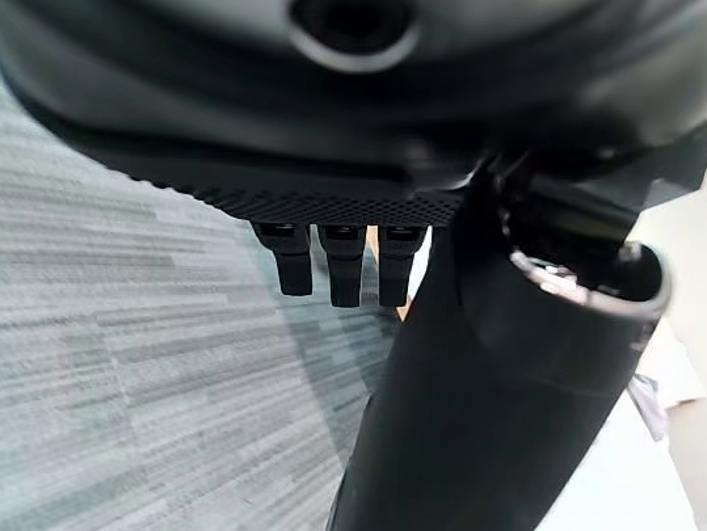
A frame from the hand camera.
Give me the depth of the spot at pixel x=596, y=220. 6.3 cm
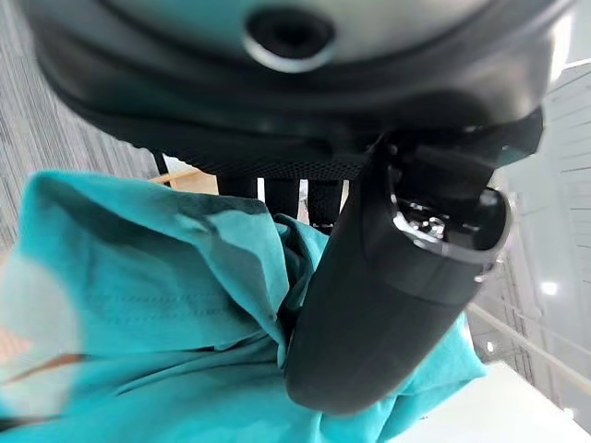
Give me the depth of the spot at pixel x=416, y=196. 6.6 cm
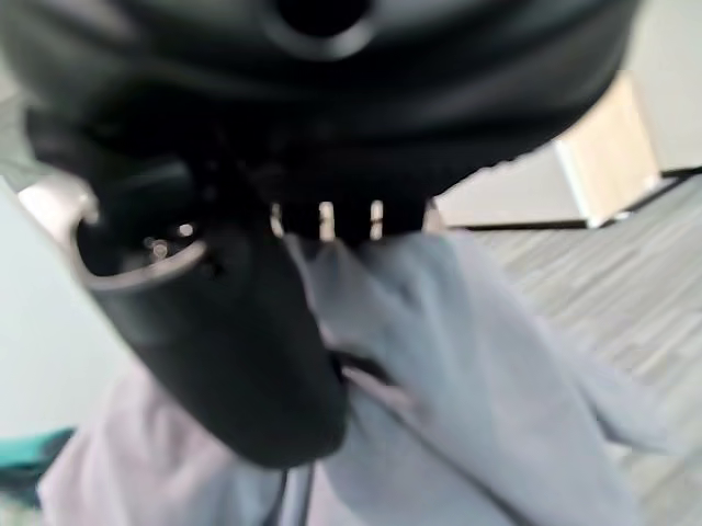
Give me the depth of the spot at pixel x=429, y=462. 9.3 cm
